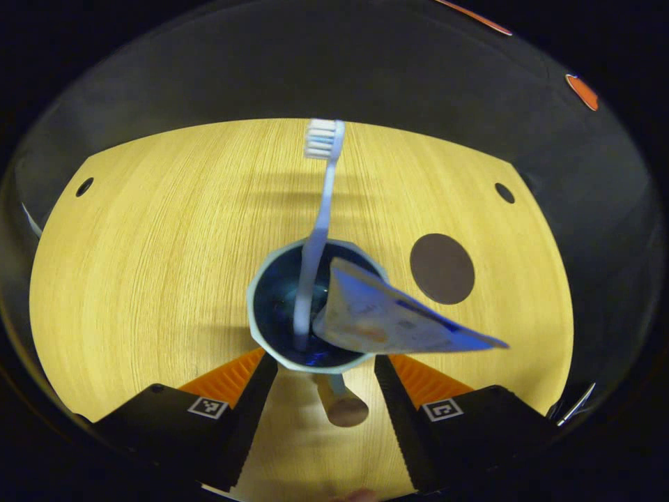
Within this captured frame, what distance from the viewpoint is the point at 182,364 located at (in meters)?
0.16

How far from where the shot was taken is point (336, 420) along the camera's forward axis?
0.284ft

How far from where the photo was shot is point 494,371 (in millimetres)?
203

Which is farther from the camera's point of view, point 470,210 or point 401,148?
point 401,148

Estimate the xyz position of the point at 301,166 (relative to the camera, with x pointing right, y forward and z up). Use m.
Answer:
(-0.046, 0.297, 0.135)

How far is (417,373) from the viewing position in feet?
0.34

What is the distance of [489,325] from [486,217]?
0.20 meters

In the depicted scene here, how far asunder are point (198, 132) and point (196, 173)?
14.4 centimetres

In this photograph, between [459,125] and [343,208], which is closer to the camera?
[343,208]

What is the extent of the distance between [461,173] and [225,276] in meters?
0.43

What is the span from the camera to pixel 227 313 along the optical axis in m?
0.20

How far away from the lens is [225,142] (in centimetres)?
30.4

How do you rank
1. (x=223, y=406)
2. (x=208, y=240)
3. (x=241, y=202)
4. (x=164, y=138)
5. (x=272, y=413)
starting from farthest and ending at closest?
(x=164, y=138) > (x=241, y=202) > (x=208, y=240) > (x=272, y=413) > (x=223, y=406)

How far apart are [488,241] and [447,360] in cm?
21.1

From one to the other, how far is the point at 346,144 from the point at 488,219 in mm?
276

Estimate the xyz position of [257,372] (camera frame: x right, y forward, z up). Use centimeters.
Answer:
(-4.3, 10.4, -7.7)

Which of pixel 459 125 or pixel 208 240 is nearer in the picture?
pixel 208 240

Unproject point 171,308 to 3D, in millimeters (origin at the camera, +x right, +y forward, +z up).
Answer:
(-175, 188, -69)

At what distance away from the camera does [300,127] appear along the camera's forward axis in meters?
0.34

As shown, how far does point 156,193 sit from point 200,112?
19.2 cm

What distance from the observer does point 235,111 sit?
29.7cm

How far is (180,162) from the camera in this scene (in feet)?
0.90

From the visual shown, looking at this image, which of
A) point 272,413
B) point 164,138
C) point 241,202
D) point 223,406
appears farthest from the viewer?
point 164,138
